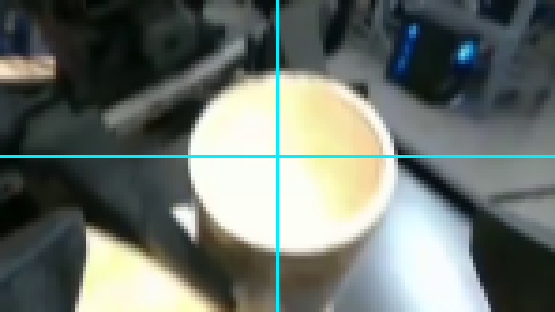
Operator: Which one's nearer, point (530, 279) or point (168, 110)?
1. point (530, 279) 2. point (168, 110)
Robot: 1
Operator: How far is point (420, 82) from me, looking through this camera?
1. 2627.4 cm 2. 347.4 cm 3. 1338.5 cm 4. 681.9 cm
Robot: 2
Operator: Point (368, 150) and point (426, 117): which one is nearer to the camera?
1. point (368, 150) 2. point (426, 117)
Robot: 1
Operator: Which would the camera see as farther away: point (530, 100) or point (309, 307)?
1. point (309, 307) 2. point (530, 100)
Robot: 2
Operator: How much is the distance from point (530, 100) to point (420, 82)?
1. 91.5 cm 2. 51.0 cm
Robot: 1
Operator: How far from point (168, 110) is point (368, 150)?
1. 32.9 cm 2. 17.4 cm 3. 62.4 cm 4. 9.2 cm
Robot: 4
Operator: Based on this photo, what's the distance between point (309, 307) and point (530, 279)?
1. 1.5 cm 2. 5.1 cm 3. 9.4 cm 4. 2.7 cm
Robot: 3
